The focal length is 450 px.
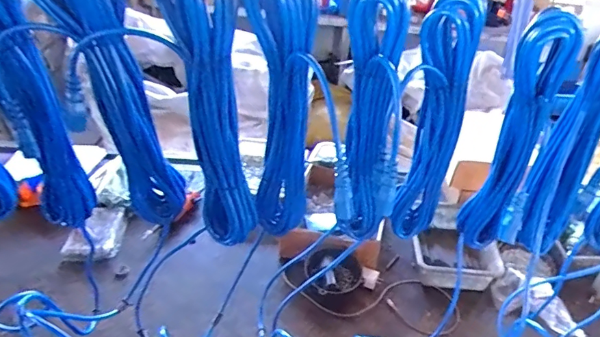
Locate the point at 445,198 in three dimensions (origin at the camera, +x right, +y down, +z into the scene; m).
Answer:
(0.394, 0.081, 1.160)

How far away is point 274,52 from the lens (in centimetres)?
49.2

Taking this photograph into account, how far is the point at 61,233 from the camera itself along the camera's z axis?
1.03 m

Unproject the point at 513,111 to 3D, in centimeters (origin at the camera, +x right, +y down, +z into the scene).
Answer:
(26.4, -7.1, 52.5)

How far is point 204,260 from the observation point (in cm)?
101.9

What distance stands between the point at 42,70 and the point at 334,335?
661 millimetres

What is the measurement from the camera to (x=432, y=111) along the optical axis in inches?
20.80

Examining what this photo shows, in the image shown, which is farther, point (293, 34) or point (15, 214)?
point (15, 214)

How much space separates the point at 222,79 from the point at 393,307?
2.047 feet

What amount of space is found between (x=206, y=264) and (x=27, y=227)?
369mm

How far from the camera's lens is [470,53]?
48.9 cm

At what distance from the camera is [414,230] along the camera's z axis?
644 millimetres

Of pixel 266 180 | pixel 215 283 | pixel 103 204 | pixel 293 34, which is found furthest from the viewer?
pixel 103 204

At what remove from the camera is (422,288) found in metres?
0.99

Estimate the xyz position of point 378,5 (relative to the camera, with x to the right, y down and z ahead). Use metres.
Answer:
(0.080, -0.162, 0.445)

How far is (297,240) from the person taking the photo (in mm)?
1023

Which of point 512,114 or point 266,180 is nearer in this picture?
point 512,114

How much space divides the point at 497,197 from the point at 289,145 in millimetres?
294

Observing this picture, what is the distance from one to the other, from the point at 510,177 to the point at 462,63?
0.18 meters

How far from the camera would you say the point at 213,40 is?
48.9 cm

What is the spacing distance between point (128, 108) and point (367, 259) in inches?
25.00

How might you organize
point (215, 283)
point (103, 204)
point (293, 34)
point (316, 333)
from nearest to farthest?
1. point (293, 34)
2. point (316, 333)
3. point (215, 283)
4. point (103, 204)

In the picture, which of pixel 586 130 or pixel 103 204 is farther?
pixel 103 204
